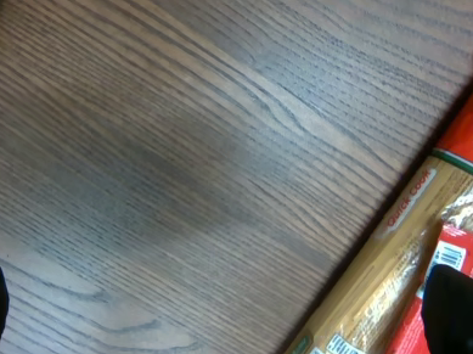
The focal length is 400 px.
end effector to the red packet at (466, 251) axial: 91 millimeters
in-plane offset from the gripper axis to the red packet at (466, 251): 136 millimeters to the right, then 68 millimeters down
